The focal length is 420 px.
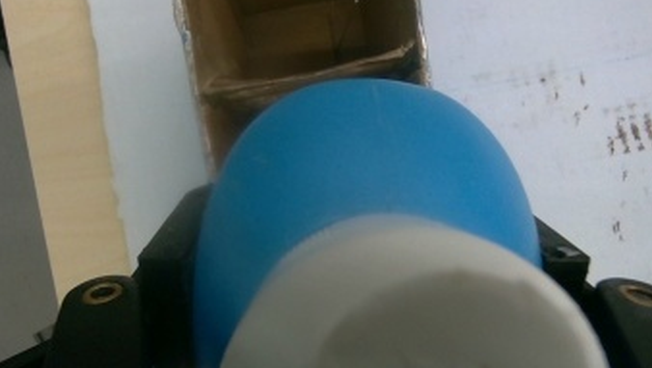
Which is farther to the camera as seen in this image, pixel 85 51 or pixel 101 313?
pixel 85 51

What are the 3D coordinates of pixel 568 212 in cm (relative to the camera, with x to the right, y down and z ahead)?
(20.1, 2.4, 36.0)

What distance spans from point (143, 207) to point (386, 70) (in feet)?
0.856

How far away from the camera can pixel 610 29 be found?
353mm

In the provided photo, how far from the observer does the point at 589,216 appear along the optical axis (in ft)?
1.183

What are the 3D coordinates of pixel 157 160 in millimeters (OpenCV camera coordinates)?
(-148, -20, 358)

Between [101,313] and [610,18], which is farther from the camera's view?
[610,18]

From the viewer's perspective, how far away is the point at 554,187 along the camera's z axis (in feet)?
1.177

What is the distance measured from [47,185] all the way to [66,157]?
0.034 meters

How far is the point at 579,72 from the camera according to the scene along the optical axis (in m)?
0.355

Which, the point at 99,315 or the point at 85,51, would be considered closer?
the point at 99,315

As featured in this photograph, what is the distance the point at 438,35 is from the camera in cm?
35.1

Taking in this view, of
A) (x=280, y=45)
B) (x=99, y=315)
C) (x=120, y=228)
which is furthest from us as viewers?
(x=120, y=228)

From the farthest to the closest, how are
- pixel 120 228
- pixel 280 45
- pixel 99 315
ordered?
pixel 120 228 → pixel 280 45 → pixel 99 315

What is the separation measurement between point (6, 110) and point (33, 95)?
0.842 m

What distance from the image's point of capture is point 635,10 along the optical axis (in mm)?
353

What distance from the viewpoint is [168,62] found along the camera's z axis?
0.355 metres

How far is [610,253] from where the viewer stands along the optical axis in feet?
1.189

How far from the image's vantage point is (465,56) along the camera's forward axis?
352mm

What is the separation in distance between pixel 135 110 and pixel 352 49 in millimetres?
194

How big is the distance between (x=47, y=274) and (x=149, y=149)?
915mm

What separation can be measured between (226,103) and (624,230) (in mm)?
344

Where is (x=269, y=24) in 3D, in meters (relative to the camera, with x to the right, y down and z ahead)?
(-0.048, -0.133, 0.345)
